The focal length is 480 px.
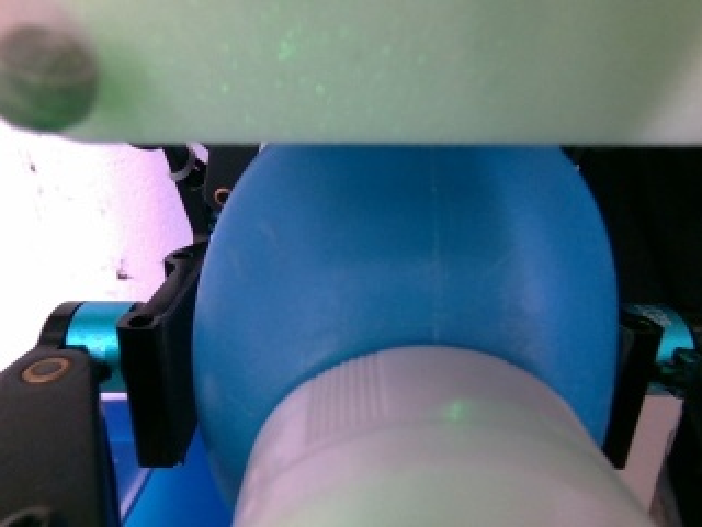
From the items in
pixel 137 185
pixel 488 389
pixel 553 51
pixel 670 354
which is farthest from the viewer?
pixel 137 185

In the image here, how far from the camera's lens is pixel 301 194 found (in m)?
0.08

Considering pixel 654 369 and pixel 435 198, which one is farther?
pixel 654 369

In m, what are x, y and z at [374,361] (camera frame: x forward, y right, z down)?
(0.070, 0.003, 0.014)

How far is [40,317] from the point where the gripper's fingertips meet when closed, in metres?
0.26

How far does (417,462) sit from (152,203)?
25.0 centimetres

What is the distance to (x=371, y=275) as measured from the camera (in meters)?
0.07

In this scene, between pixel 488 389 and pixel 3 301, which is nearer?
pixel 488 389

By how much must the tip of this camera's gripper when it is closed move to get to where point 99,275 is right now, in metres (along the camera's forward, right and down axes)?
(0.163, -0.153, 0.005)

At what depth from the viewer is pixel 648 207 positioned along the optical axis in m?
0.35

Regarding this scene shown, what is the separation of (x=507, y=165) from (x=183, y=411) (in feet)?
0.25

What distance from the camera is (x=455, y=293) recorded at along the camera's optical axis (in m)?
0.07

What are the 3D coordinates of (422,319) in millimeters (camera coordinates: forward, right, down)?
(72, 11, 8)

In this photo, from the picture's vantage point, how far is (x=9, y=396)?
69mm

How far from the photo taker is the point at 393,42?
1.79 inches

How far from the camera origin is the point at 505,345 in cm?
7.4

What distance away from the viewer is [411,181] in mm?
75

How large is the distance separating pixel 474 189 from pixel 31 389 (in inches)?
2.99

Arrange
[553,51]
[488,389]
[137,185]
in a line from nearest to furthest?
[553,51] < [488,389] < [137,185]

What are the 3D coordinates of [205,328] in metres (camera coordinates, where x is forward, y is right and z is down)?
(0.082, -0.026, 0.011)

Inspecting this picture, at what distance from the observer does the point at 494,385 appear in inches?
2.57

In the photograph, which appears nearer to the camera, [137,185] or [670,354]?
[670,354]

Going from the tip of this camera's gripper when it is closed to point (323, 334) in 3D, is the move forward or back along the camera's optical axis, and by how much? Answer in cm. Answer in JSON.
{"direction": "back", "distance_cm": 4.0}

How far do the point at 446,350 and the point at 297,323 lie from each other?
23mm

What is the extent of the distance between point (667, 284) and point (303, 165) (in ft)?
1.23

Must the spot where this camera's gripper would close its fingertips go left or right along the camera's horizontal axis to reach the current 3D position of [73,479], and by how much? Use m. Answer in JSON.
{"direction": "left", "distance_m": 0.037}
